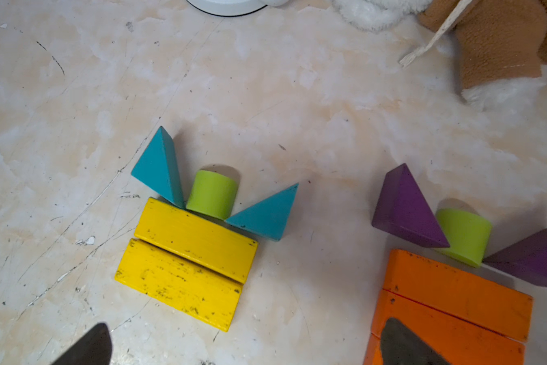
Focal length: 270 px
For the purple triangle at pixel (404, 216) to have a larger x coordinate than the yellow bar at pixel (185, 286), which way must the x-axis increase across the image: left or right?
Right
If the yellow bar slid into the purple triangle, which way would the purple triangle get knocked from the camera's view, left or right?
Right
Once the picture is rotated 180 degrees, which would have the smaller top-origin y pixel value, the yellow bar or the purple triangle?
The yellow bar
